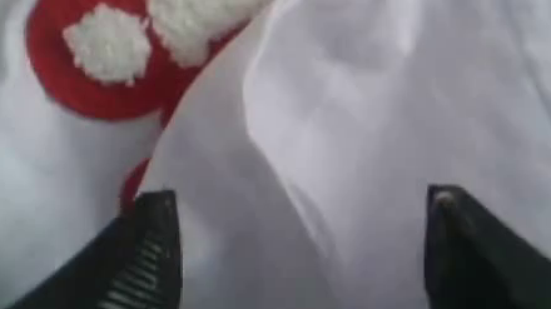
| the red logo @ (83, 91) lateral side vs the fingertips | left |
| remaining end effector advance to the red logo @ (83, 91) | 5.3 cm |
